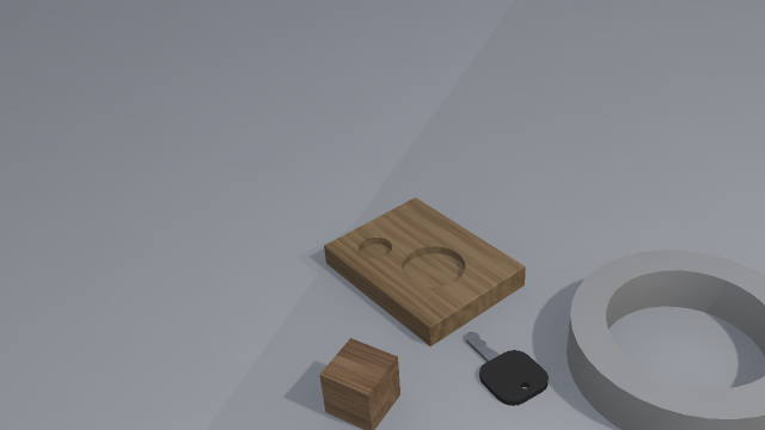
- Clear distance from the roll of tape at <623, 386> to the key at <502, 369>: 1.2 cm
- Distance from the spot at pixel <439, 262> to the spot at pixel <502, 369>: 7.9 cm
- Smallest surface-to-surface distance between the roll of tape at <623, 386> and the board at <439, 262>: 3.5 cm
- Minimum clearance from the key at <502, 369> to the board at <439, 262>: 0.7 cm
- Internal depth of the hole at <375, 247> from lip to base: 0.5 cm
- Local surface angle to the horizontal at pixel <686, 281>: 90 deg
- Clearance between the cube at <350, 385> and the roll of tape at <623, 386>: 8.1 cm
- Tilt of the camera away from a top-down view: 54 deg
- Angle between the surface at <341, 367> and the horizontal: 0 deg
